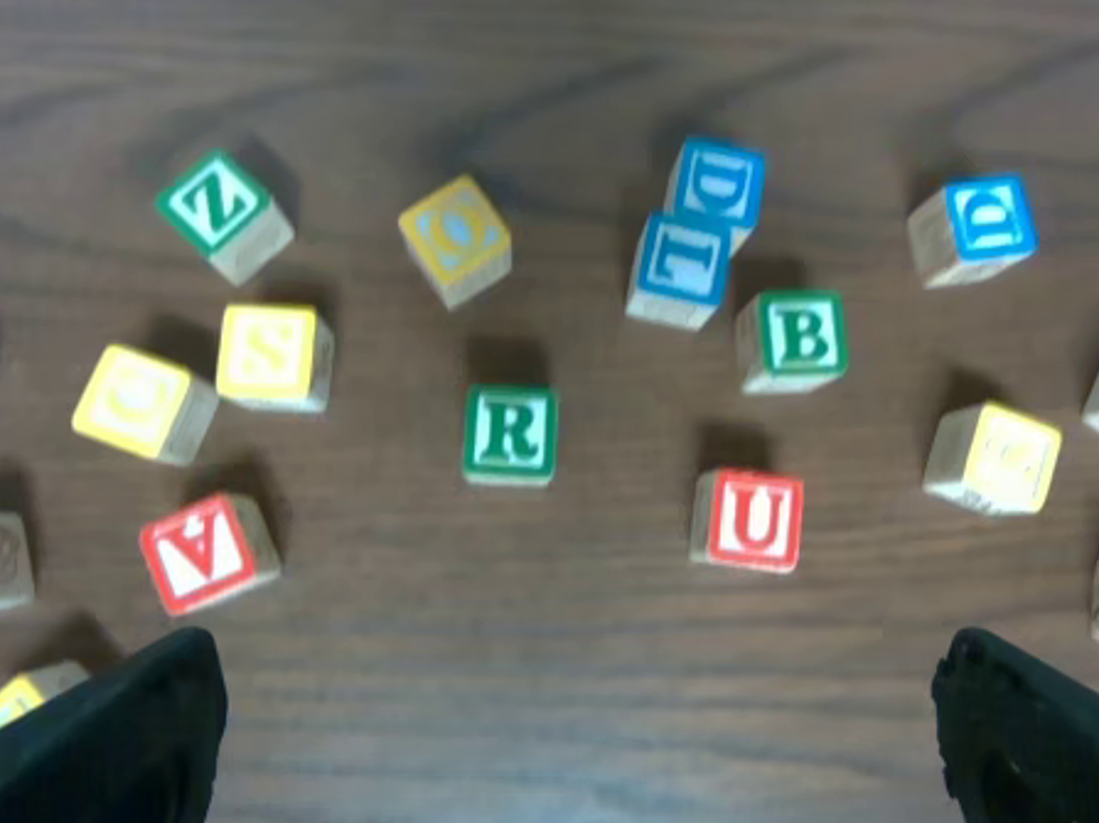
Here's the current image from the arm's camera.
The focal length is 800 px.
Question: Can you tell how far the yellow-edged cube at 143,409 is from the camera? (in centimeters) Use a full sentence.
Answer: The camera sees the yellow-edged cube at 143,409 at a depth of 25.6 centimeters.

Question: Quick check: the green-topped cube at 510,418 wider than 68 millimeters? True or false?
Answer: False

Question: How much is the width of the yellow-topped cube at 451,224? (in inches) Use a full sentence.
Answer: For the yellow-topped cube at 451,224, the width is 1.2 inches.

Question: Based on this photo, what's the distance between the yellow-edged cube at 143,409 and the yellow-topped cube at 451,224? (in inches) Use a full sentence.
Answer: A string stretched from the yellow-edged cube at 143,409 to the yellow-topped cube at 451,224 would measure 4.6 inches.

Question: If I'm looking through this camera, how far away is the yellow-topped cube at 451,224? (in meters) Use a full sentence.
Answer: The z-distance from the camera to the yellow-topped cube at 451,224 is 0.274 meters.

